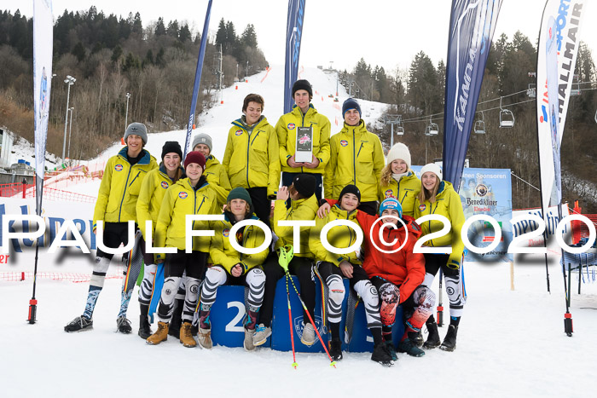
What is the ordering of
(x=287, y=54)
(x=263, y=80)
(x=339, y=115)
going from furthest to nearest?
1. (x=263, y=80)
2. (x=339, y=115)
3. (x=287, y=54)

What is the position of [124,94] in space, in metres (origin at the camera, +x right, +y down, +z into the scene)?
(-20.34, -12.23, 47.44)

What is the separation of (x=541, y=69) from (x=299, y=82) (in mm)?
2978

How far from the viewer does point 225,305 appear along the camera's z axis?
3.53 m

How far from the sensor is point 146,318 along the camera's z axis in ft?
12.1

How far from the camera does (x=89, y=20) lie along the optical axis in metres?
66.5

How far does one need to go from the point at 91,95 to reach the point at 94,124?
3.58 m

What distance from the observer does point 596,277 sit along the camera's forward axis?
929cm

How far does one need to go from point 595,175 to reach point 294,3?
3085 centimetres

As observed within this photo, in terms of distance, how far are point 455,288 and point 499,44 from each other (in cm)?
5143

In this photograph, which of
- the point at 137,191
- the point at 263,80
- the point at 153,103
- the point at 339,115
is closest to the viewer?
the point at 137,191

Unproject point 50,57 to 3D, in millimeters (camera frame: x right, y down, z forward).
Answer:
(-2708, -1547, 4445)

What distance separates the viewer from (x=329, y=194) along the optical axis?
432 cm

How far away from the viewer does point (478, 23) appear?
4484mm

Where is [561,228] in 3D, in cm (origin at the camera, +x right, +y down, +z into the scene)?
(289, 33, 446)

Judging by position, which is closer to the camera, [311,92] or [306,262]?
[306,262]

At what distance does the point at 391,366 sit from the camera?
3.11 m

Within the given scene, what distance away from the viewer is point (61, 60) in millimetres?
53062

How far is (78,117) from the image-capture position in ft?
141

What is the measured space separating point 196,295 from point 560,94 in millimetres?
4655

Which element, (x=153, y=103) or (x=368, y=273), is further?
(x=153, y=103)

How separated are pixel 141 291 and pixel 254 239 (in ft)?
3.73

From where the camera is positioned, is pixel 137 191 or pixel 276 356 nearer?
pixel 276 356
